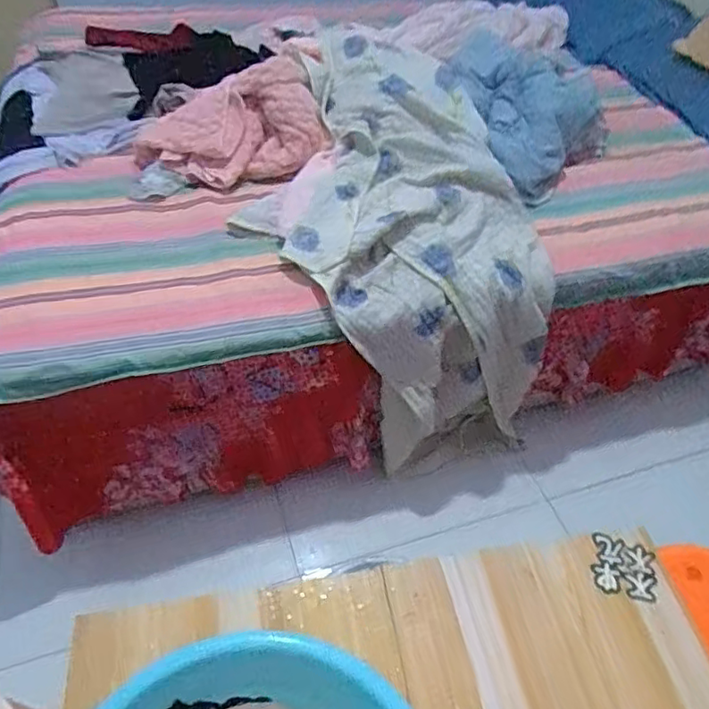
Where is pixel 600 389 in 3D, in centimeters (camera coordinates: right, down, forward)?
(62.6, 9.0, 150.9)

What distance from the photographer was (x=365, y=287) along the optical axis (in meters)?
1.122

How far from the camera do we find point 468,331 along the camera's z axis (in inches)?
45.96

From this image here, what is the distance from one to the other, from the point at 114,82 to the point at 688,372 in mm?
1625

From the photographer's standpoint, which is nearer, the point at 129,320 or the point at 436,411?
the point at 129,320

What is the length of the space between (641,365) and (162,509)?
3.874 feet

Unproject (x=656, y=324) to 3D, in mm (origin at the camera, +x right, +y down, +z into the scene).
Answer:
(707, -70, 1385)

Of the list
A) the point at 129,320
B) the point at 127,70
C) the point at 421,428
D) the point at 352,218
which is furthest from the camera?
the point at 127,70

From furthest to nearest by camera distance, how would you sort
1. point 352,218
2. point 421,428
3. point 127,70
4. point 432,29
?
point 432,29 → point 127,70 → point 421,428 → point 352,218

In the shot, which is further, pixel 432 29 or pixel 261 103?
pixel 432 29

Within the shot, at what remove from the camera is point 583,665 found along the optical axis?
0.667m

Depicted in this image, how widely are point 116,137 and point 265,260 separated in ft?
1.877

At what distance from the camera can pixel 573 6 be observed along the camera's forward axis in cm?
213.1

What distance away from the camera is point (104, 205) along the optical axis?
1.217 metres

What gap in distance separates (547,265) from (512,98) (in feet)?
1.605

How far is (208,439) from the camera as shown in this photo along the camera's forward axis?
3.924 feet

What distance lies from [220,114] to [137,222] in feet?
1.004

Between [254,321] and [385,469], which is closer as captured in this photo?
[254,321]

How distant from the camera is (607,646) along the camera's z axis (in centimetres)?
68.1

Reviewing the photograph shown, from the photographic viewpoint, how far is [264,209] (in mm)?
1232

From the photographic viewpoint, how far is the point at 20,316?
101.8 centimetres

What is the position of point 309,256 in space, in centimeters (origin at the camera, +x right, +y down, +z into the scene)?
(-8.5, -18.5, 112.3)

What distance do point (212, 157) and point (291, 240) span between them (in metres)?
0.345
